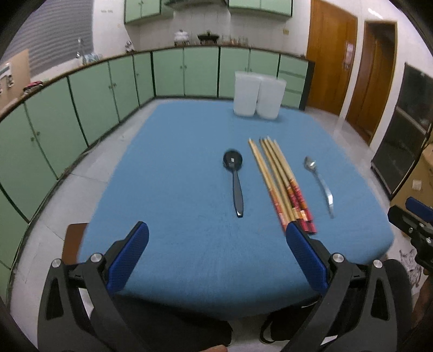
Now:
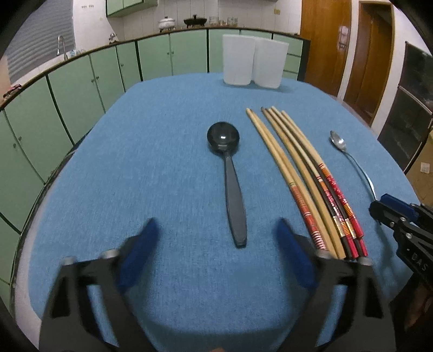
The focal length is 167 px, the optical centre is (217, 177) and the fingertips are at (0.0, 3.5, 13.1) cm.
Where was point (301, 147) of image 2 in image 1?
[281, 168]
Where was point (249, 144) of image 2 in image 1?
[248, 164]
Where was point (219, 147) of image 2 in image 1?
[229, 166]
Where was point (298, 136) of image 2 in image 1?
[280, 160]
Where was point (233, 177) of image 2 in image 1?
[237, 183]
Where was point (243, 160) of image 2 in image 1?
[244, 173]
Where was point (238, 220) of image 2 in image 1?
[239, 203]
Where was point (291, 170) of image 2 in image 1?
[271, 181]
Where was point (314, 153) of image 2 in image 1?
[288, 172]
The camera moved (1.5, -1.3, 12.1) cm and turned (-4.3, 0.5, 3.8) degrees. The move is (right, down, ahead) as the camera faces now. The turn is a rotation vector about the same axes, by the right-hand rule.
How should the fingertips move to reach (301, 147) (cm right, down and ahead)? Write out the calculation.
Same point in image 1: (281, 168)
Lens distortion: too large to triangulate
Estimated depth ~ 18.7 cm
Right of the camera ~ 10.5 cm
Down from the camera ~ -3.7 cm
From the fingertips = (right, down, depth) - fingertips = (10.5, -3.7, 18.7) - (0.0, 3.5, 13.1) = (10.5, -7.2, 5.6) cm
Between the fingers? no
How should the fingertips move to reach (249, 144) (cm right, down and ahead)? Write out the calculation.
Same point in image 1: (248, 164)
Lens distortion: small
Without the rotation = (248, 164) rotated by (4.3, -0.5, -3.8) degrees = (245, 149)
Shift in y = 149 - 144 = 5 px, too small to triangulate
Estimated depth ~ 19.1 cm
Right of the camera = (x - centre x) * depth / focal length = (249 - 217) * 19.1 / 167 = 3.7 cm
Down from the camera = (y - centre y) * depth / focal length = (144 - 177) * 19.1 / 167 = -3.8 cm
From the fingertips = (right, down, depth) - fingertips = (3.7, -3.8, 19.1) - (0.0, 3.5, 13.1) = (3.7, -7.3, 6.0) cm
Between the fingers? no
